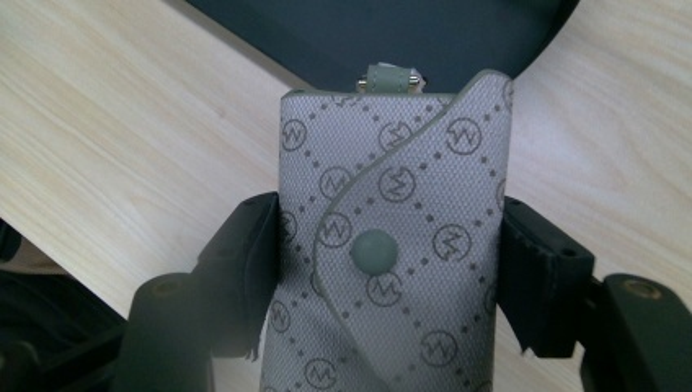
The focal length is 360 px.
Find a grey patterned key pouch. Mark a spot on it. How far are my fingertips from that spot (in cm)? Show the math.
Where the fingertips would meet: at (373, 216), depth ≈ 11.2 cm
Grey patterned key pouch: at (381, 316), depth ≈ 7.2 cm
Ahead = object depth - fingertip depth = 7.2 - 11.2 = -4.0 cm
Right of the fingertips ≈ -0.2 cm
Down from the fingertips ≈ 1.8 cm
Distance = √(ahead² + right² + down²) = √((-4.0)² + (-0.2)² + 1.8²) = 4.4 cm
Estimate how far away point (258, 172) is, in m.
0.210
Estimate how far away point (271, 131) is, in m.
0.206
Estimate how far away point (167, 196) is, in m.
0.222
